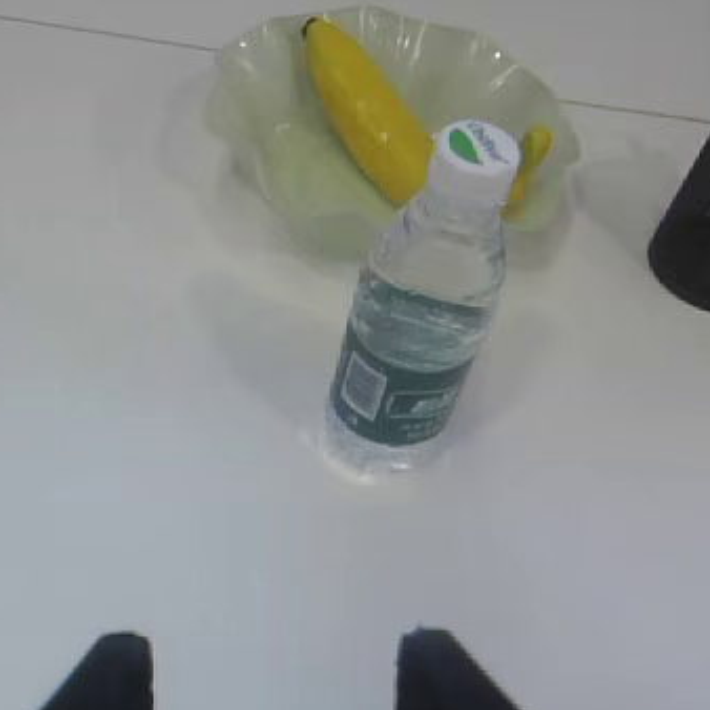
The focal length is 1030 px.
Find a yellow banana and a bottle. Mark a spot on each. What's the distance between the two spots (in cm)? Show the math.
Yellow banana: pixel (374, 122), depth ≈ 61.4 cm
Bottle: pixel (431, 280), depth ≈ 41.3 cm
Gap in the image plane ≈ 12.3 cm
Depth gap = 61.4 − 41.3 = 20.1 cm
Distance = √(gap in the image plane² + depth gap²) = √(12.3² + 20.1²) = 23.6 cm
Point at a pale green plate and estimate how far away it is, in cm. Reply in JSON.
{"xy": [450, 70], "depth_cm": 65.6}
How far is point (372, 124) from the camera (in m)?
0.615
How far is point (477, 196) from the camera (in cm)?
38.5
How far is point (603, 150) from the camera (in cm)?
69.3
